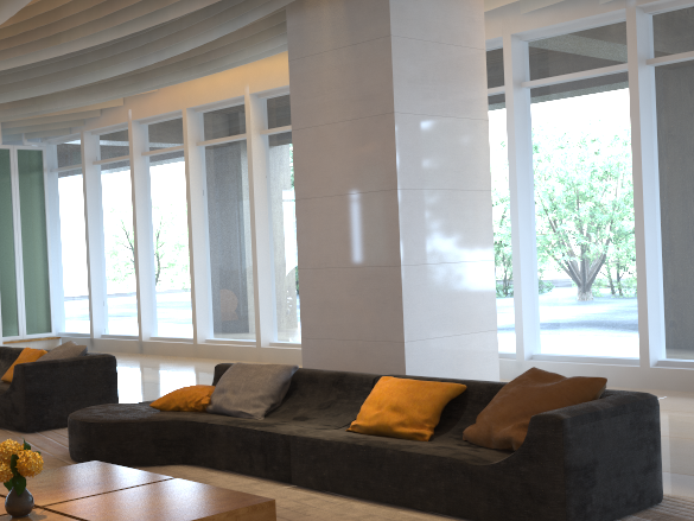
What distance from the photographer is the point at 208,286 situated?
14795mm

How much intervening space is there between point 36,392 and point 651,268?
562cm

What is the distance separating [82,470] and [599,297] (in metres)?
6.11

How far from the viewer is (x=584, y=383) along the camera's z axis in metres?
5.48

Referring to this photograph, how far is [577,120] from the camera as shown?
413 inches

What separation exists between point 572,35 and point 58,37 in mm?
5083

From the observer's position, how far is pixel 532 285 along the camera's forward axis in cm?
1090

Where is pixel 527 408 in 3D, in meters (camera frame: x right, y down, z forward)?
(0.94, 0.77, 5.52)

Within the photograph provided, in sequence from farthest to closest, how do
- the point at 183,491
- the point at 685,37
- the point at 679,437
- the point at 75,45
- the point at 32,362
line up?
the point at 75,45, the point at 685,37, the point at 32,362, the point at 679,437, the point at 183,491

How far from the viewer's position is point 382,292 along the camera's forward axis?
8.78 metres

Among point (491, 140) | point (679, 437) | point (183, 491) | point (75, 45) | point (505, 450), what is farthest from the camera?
point (491, 140)

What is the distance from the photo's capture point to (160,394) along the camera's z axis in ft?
35.4

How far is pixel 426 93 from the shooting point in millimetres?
8905

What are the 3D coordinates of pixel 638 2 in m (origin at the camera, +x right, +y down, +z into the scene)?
(2.64, -2.34, 9.76)

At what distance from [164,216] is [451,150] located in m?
7.31

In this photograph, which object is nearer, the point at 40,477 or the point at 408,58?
the point at 40,477

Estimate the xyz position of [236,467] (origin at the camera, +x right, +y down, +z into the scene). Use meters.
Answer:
(-0.69, 1.30, 6.56)

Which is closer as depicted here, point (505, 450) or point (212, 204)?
point (505, 450)

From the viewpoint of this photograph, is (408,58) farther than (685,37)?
No

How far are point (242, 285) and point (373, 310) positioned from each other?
5.63m

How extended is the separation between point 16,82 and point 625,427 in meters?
9.96

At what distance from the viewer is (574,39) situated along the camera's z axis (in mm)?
10489

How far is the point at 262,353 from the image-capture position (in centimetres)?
1366
